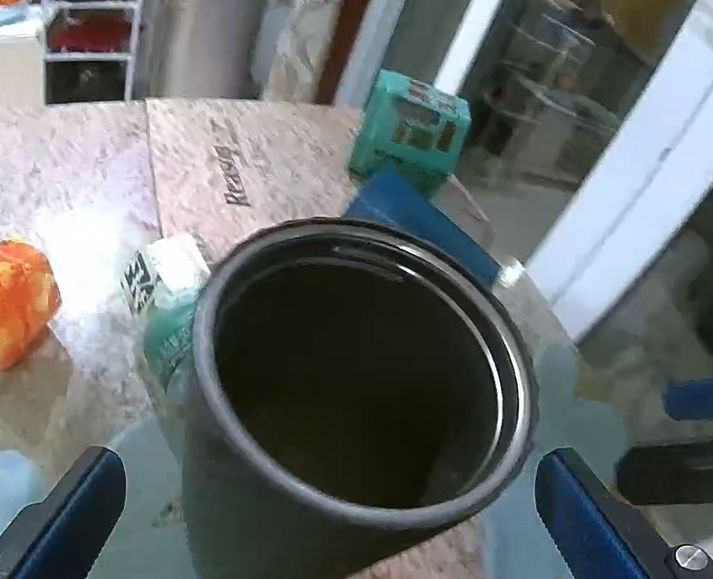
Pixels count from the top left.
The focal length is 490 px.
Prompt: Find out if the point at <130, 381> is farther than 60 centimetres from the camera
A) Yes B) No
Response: B

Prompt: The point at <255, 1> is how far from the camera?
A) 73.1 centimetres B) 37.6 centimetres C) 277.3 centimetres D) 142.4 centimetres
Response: D

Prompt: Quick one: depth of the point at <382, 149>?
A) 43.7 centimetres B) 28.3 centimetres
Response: A

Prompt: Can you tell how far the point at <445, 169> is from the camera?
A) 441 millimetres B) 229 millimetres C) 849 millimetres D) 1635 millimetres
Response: A

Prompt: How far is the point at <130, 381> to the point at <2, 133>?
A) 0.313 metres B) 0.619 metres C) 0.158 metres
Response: A

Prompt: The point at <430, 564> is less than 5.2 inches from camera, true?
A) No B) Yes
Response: A

